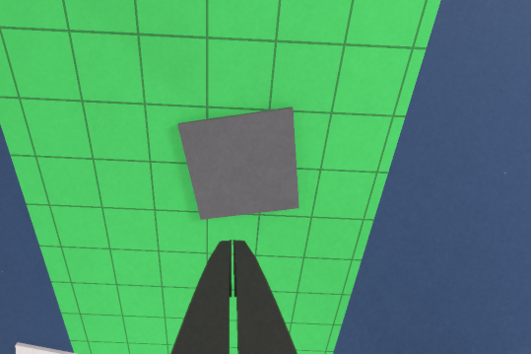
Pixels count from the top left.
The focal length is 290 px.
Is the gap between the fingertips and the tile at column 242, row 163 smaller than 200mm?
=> yes
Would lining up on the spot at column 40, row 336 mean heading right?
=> no
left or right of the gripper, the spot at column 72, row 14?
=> In this image, the spot at column 72, row 14 sits on the gripper's left.
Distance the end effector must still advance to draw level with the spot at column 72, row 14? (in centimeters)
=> In the gripper's forward direction, the gap from the tips to the spot at column 72, row 14 measures 11.0cm.
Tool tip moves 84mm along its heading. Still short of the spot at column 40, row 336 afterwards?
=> yes
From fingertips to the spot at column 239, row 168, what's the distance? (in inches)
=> The distance separating the spot at column 239, row 168 from the fingertips is 4.0in.
